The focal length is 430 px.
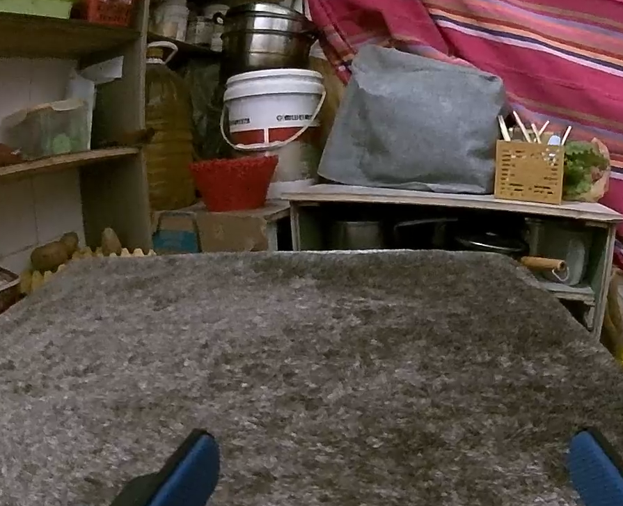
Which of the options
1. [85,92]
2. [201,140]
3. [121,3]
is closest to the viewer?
[121,3]

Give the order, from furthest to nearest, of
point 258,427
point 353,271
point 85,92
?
point 85,92, point 353,271, point 258,427

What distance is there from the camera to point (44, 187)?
97.8 cm

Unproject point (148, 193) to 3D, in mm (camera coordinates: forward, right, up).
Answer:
(1029, -416, 157)

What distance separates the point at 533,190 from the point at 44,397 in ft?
3.021

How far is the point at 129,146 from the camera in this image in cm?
97.2

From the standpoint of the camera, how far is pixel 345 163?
1168mm

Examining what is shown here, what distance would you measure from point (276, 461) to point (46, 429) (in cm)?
18.5

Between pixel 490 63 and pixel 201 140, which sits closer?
pixel 490 63

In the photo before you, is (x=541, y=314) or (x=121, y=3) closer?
(x=541, y=314)

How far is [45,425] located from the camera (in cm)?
26.0

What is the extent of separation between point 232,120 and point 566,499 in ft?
4.105

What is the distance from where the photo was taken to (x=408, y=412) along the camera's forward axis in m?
0.255

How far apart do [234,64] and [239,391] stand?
113.1cm

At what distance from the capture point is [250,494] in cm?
19.6

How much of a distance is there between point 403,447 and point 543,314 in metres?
0.241

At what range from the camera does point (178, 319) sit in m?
0.442

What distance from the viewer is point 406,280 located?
0.510 meters

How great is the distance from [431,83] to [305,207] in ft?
1.407

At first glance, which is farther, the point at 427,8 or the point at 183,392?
the point at 427,8

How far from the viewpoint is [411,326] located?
382 mm

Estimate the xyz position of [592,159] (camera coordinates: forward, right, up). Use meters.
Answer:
(0.921, 0.709, 0.266)

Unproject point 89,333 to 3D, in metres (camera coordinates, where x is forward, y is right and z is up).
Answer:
(0.421, -0.248, -0.078)
